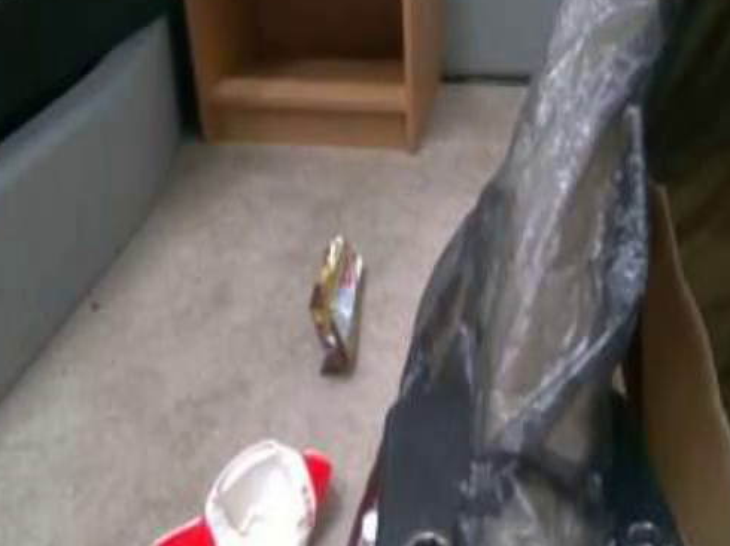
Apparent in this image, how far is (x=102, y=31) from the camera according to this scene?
1051 mm

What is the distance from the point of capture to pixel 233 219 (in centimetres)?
116.2

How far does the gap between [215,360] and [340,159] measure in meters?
0.50

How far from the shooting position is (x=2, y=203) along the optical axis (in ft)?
2.72

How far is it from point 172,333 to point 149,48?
37.7 centimetres

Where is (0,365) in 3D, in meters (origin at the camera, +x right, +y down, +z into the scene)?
(-0.396, 0.078, 0.842)

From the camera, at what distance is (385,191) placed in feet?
4.02

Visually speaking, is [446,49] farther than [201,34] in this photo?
Yes

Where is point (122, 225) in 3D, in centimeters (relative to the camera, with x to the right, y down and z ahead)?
(-33.4, -4.7, 107.4)

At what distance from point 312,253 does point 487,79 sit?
666 millimetres

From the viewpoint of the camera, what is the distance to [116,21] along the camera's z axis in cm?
108.3

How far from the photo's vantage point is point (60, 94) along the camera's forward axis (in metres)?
0.97

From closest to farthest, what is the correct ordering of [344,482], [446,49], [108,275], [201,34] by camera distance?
[344,482]
[108,275]
[201,34]
[446,49]

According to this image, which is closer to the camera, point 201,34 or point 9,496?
point 9,496

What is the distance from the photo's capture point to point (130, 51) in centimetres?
110.5

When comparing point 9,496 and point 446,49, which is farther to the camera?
point 446,49

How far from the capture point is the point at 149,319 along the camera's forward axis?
961 millimetres

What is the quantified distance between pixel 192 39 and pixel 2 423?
66.0cm

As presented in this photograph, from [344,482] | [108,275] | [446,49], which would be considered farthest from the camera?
[446,49]

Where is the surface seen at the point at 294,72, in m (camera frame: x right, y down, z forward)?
(-0.130, -0.287, 1.468)

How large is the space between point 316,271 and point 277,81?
47.8 cm

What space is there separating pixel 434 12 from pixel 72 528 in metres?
1.01

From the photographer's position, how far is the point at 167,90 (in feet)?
3.94
